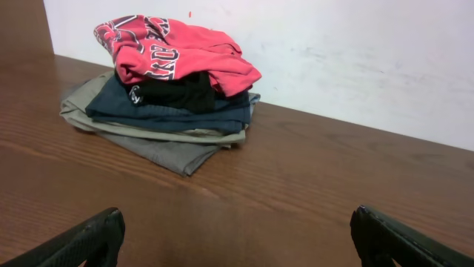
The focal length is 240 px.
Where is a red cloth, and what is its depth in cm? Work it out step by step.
Position in the image: (161, 49)
Endpoints: (102, 45), (249, 63)
Apparent span = sqrt((249 - 102)^2 + (63 - 45)^2) = 148 px
Physical span: about 22.0 cm
Distance = focal length * physical span / apparent span = 240 * 22.0 / 148 = 35.7 cm
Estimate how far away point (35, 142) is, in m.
0.336
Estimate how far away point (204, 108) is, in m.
0.365
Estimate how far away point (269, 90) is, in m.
0.592
